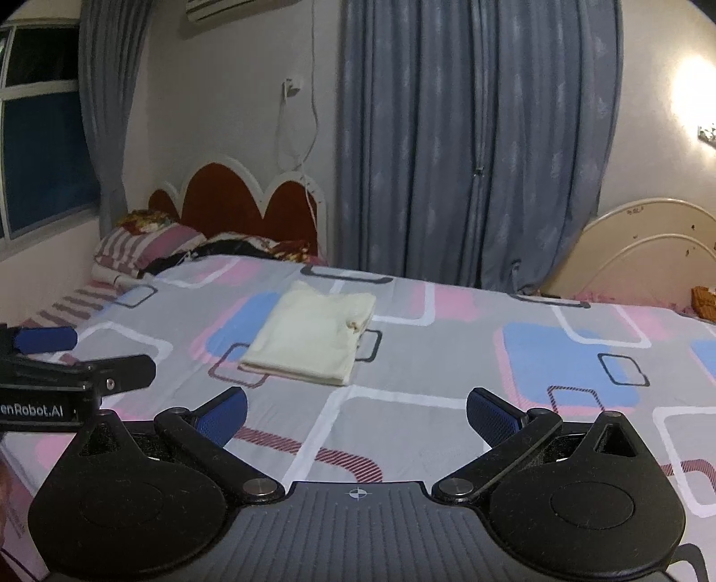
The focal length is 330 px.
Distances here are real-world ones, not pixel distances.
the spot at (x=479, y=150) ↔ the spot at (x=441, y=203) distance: 0.315 m
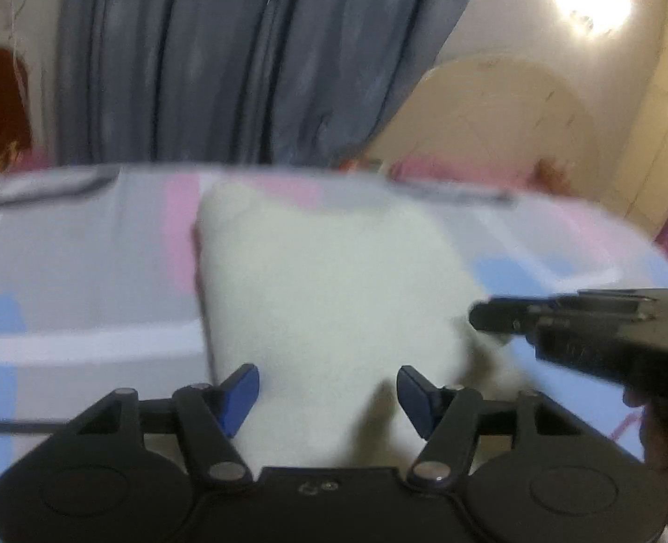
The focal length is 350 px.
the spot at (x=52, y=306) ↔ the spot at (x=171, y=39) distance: 0.964 m
